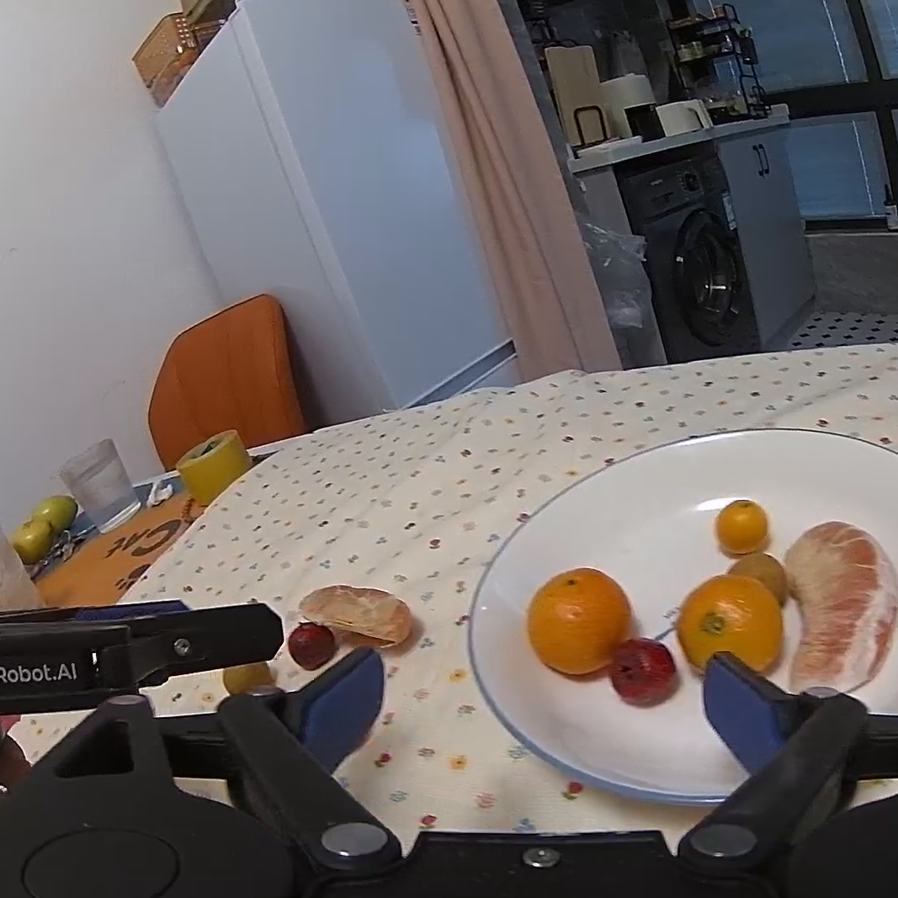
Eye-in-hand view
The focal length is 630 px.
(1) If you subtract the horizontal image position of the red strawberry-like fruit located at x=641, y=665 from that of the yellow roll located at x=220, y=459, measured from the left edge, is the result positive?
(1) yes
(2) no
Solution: 2
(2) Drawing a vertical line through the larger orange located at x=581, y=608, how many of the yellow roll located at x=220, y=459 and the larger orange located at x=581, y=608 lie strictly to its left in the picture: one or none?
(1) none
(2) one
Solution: 2
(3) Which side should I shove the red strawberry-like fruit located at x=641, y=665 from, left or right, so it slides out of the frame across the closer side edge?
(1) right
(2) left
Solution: 2
